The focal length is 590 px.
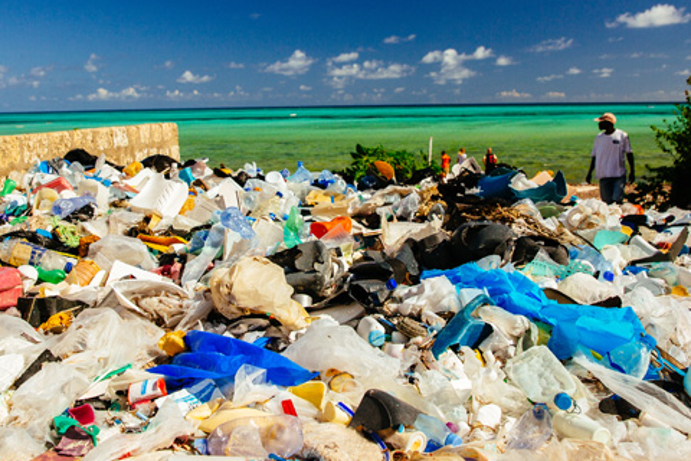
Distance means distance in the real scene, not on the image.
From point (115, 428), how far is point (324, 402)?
72 centimetres

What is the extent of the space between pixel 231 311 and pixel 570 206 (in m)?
3.33

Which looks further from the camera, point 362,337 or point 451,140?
point 451,140

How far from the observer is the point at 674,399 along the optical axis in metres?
2.33

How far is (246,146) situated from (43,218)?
2299 cm

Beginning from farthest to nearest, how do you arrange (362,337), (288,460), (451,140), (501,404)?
(451,140) > (362,337) > (501,404) > (288,460)

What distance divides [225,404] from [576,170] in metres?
16.4

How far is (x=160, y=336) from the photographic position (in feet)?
9.23

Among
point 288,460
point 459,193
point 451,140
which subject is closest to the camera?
point 288,460

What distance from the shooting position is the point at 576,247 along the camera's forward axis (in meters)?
4.02

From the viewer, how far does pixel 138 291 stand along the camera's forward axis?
3.10 m

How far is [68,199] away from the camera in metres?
4.45

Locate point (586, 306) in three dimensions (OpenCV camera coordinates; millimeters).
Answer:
(1113, 343, 2849)

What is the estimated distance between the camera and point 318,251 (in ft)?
11.1

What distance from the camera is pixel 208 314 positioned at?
9.55 feet

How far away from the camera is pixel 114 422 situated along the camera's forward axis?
210 centimetres

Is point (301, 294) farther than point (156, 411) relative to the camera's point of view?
Yes

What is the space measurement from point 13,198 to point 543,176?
5.10m

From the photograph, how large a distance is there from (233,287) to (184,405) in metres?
0.69

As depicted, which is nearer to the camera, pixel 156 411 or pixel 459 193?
pixel 156 411

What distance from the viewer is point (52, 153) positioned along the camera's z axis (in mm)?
5756

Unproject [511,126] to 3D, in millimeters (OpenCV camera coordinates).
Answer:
(13952, -8887, 50209)

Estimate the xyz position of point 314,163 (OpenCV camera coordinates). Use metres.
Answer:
(-0.99, -2.12, 18.46)
